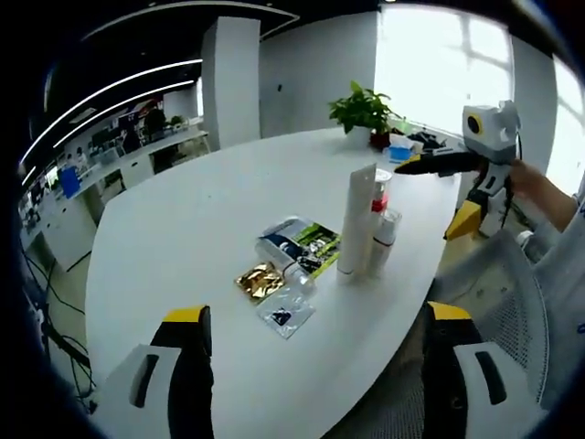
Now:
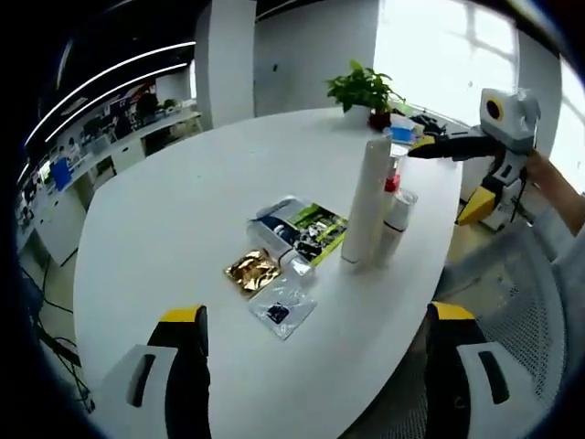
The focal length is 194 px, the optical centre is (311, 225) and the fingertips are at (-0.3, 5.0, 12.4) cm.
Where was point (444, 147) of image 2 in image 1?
[430, 164]
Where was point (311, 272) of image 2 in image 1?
[311, 282]
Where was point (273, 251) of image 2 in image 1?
[278, 264]
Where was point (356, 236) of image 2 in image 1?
[348, 251]
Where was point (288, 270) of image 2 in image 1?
[291, 280]
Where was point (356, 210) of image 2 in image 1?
[347, 229]
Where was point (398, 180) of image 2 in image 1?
[386, 200]
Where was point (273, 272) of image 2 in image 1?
[278, 282]
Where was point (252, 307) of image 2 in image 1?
[259, 312]
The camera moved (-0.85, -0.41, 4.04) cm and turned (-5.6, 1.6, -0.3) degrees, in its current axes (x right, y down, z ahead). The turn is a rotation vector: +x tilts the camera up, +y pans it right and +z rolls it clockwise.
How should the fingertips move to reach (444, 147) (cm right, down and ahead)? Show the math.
Same point in image 1: (430, 164)
Lens distortion: too large to triangulate
Depth ≈ 19.7 cm
Right of the camera ≈ 17.7 cm
Down from the camera ≈ -10.2 cm
From the fingertips = (right, down, depth) − fingertips = (17.7, -10.2, 19.7) − (-0.3, 5.0, 12.4) = (18.0, -15.2, 7.3) cm
Would closing now pinch that exact spot? no
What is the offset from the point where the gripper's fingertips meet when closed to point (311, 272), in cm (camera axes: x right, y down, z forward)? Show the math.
Same point in image 1: (311, 282)
Lens distortion: too large to triangulate
Depth ≈ 25.3 cm
Right of the camera = (x − centre x) × depth / focal length = (311 − 311) × 25.3 / 194 = 0.0 cm
Down from the camera = (y − centre y) × depth / focal length = (272 − 225) × 25.3 / 194 = 6.1 cm
From the fingertips = (right, down, depth) − fingertips = (0.0, 6.1, 25.3) − (-0.3, 5.0, 12.4) = (0.3, 1.1, 12.9) cm
Would closing now pinch that exact spot? no
